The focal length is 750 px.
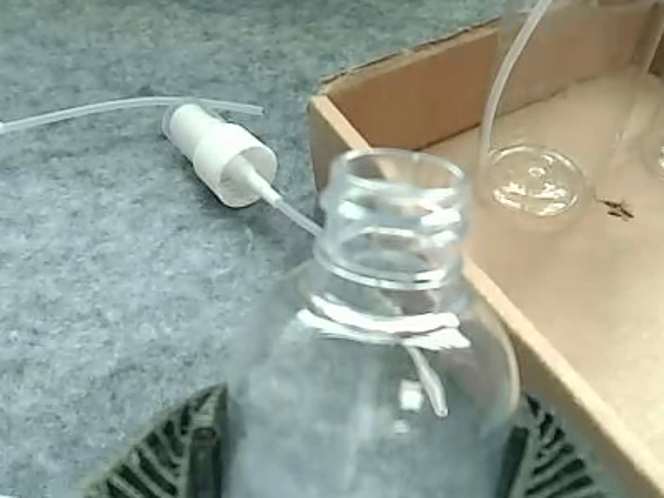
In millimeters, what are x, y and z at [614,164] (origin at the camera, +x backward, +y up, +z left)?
(-263, 30, -99)

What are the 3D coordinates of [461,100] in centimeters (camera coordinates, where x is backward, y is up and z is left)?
(-26.1, 5.1, -4.5)

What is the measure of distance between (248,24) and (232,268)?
0.132 metres

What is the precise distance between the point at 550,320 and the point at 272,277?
0.277 feet

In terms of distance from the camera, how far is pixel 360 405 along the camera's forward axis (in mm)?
107

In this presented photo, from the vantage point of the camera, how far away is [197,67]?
0.984 ft

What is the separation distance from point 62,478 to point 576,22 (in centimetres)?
17.5

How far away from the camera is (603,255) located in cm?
23.7

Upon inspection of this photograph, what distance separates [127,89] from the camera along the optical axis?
11.45 inches

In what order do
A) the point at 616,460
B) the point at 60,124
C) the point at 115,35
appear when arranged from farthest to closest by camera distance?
1. the point at 115,35
2. the point at 60,124
3. the point at 616,460

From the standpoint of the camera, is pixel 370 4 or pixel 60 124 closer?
pixel 60 124

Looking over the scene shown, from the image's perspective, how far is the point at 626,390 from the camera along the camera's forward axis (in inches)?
8.13

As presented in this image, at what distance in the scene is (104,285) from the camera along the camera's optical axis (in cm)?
23.0

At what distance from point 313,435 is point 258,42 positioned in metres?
0.232

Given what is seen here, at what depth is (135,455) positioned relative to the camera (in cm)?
10.7

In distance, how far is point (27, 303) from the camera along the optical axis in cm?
22.5

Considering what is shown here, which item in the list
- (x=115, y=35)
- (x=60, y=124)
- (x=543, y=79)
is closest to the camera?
(x=543, y=79)

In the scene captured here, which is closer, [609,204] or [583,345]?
[583,345]

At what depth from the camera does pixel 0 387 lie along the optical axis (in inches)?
8.16

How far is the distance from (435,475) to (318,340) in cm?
2.6

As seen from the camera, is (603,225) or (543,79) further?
(603,225)

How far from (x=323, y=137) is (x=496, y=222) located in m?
0.065

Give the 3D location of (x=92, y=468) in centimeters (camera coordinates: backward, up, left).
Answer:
(-19.3, -5.6, 6.2)
